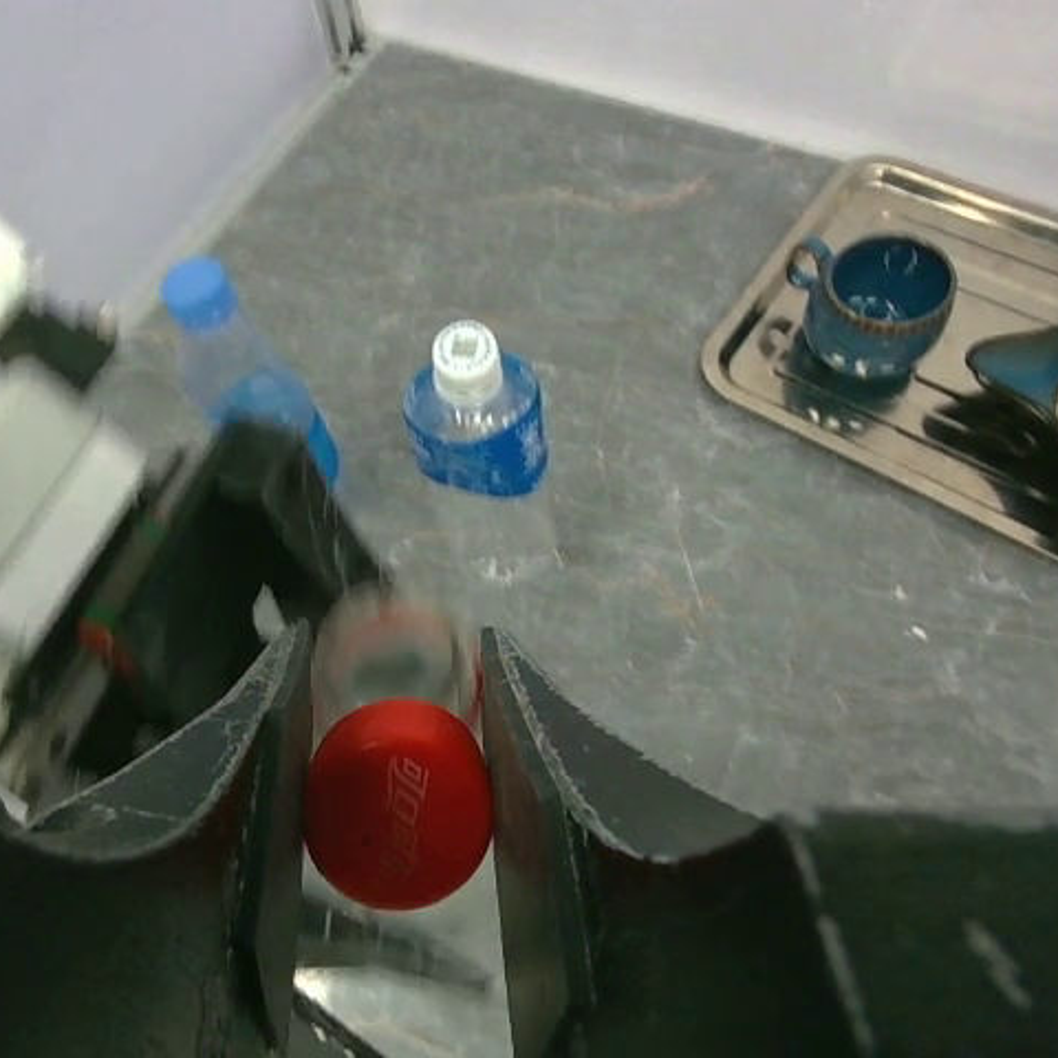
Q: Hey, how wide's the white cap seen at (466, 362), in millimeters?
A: around 29mm
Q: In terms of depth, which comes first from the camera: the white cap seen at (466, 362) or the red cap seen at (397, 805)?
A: the red cap
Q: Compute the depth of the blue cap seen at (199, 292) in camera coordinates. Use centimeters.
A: around 40.4cm
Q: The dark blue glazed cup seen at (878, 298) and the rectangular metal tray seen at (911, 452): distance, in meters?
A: around 0.105m
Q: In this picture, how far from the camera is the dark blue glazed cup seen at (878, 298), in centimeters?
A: around 56.3cm
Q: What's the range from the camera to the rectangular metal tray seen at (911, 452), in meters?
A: around 0.549m
